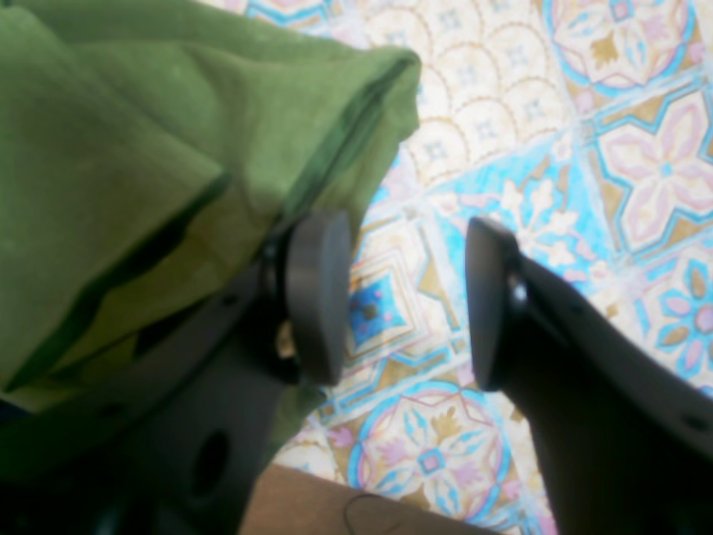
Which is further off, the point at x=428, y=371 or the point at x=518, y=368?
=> point at x=428, y=371
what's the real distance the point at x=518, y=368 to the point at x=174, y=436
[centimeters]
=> 6.8
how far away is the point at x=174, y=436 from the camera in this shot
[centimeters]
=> 6.4
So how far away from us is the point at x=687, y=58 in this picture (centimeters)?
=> 20.5
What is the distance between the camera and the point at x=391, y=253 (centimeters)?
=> 20.9
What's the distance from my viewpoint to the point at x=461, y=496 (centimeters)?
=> 21.9
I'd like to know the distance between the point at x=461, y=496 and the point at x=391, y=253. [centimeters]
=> 14.0
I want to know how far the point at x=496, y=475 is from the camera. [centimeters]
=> 21.9
